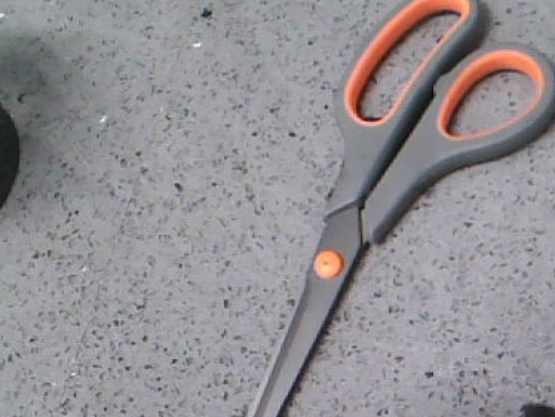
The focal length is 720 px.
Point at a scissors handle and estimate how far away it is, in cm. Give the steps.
Pixel: (432, 152)
Edges: (382, 177), (551, 64)
Size in pixels = sqrt((551 - 382)^2 + (177 - 64)^2) = 203 px
Physical size: about 7.5 cm
Depth = focal length * physical size / size in pixels = 720 * 7.5 / 203 = 26.6 cm
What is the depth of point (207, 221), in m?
0.283
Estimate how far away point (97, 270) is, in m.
0.284
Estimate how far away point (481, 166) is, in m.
0.272
